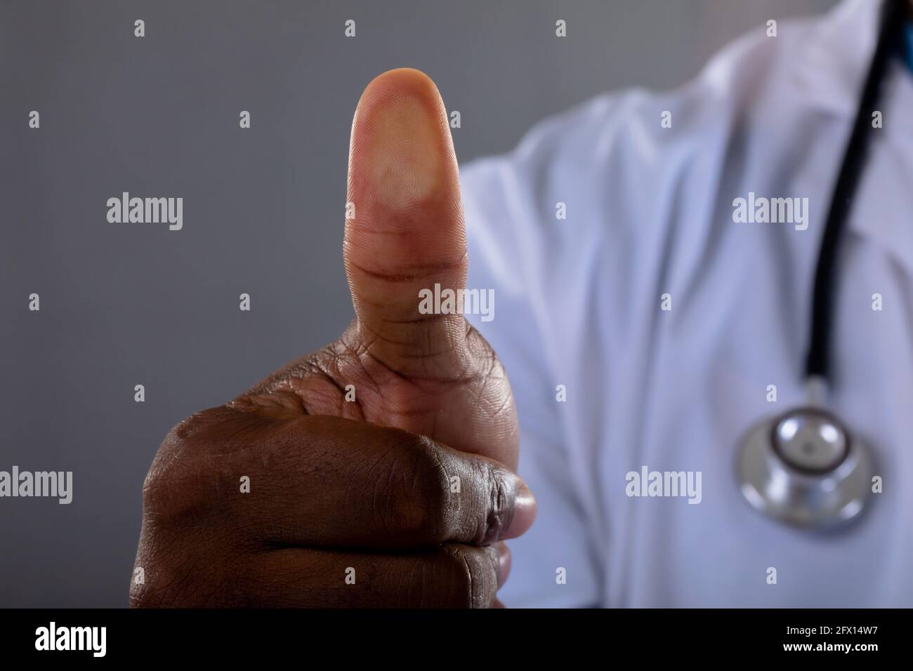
1. Looking at the stethoscope chest piece near x=804, y=469, how wide is it?
1: 184 millimeters
2: 22 millimeters
3: 91 millimeters
4: 45 millimeters
4
2. Guess how far the stethoscope chest piece near x=804, y=469 is from the lens.
1: 335 millimeters
2: 166 millimeters
1
